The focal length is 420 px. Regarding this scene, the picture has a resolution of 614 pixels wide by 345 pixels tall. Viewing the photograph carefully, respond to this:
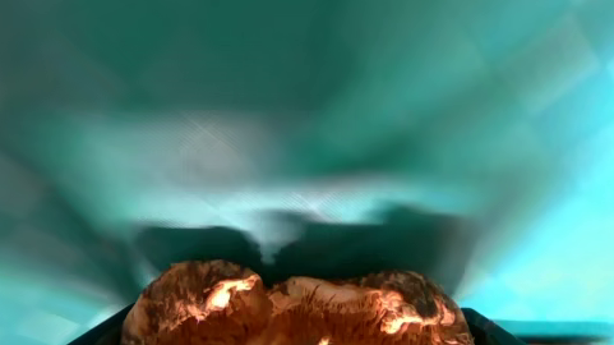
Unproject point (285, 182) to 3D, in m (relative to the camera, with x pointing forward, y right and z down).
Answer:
(0.075, -0.004, 0.002)

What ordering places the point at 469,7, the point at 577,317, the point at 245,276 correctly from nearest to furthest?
the point at 469,7 < the point at 245,276 < the point at 577,317

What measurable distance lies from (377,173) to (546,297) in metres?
0.064

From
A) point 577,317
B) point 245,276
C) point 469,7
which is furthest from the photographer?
point 577,317

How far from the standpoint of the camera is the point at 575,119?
2.82 inches

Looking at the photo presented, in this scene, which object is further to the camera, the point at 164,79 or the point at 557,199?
the point at 557,199

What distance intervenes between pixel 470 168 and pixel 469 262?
0.092 feet

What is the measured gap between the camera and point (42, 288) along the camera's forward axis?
0.089 meters

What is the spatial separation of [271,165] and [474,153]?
0.119 feet

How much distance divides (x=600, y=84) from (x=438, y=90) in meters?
0.027

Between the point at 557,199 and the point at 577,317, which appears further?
the point at 577,317

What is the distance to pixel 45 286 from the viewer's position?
3.49 inches

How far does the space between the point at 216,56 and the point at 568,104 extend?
5.8 centimetres

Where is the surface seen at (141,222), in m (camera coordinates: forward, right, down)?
(0.079, -0.032, 0.010)

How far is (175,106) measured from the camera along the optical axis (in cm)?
6.4

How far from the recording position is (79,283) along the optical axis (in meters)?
0.089

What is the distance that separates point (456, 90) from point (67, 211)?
2.83 inches

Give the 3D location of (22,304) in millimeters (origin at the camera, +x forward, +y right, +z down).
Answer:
(92, -64, 30)

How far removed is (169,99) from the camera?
63mm

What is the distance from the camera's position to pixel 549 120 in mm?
71

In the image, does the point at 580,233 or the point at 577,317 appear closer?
the point at 580,233

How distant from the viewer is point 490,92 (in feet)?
0.220

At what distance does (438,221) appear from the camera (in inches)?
3.34
